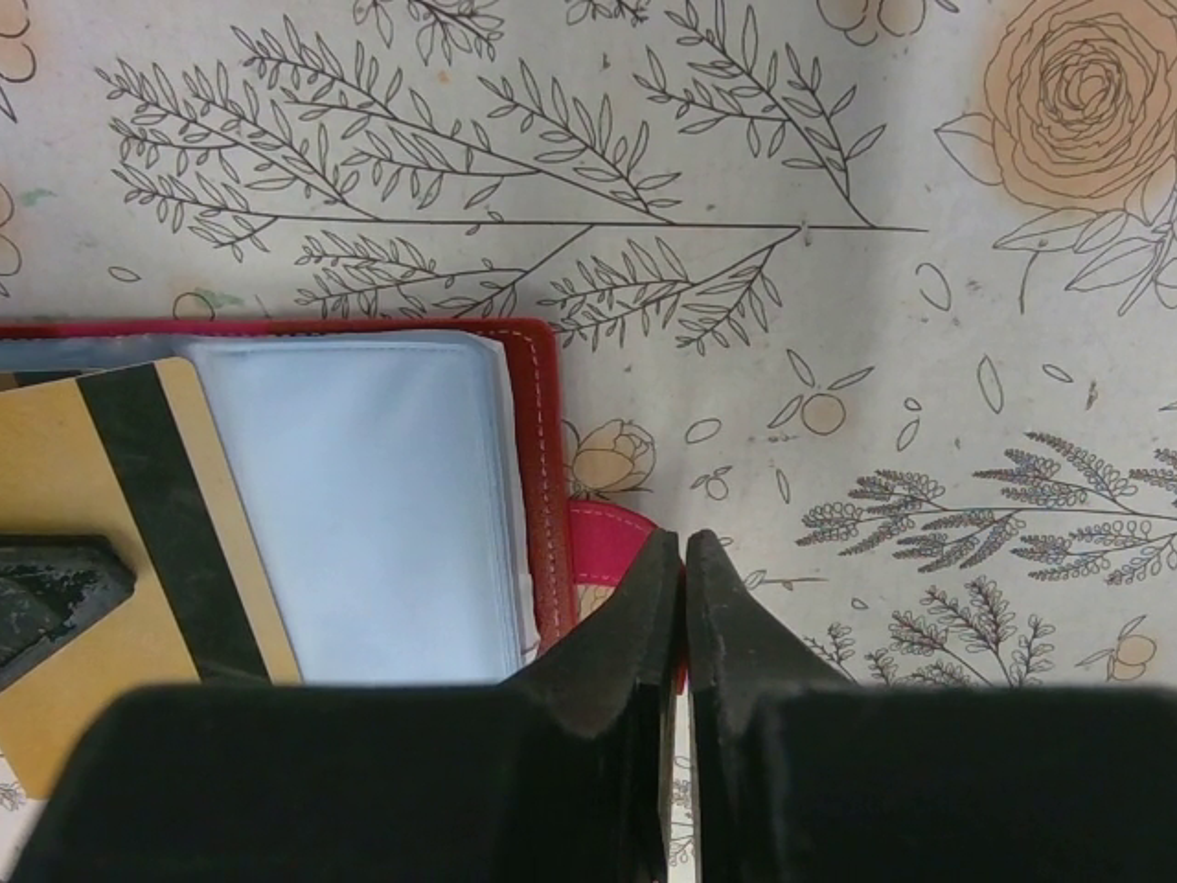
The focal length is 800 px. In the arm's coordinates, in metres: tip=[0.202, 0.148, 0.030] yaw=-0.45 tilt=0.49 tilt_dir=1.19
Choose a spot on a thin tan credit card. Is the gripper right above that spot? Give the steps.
Thin tan credit card: pixel (81, 455)
Going straight down, the gripper lands at: (689, 485)
Gap right in the image ≈ -0.119 m
Gap up in the image ≈ 0.015 m
Image right, in the arm's axes = (cos(yaw), sin(yaw)) = (cos(-0.45), sin(-0.45)) = (0.900, -0.435)
Image up, in the arm's axes = (-sin(yaw), cos(yaw)) = (0.435, 0.900)
Move = gap right * image right + gap up * image up = -0.119 * (0.900, -0.435) + 0.015 * (0.435, 0.900) = (-0.101, 0.065) m
Goal = tip + move = (0.202, 0.148) + (-0.101, 0.065) = (0.101, 0.213) m
Length of the move = sqrt((-0.101)^2 + 0.065^2) = 0.120 m
Lined up (within 0.02 m)? 0.120 >= 0.02, so no
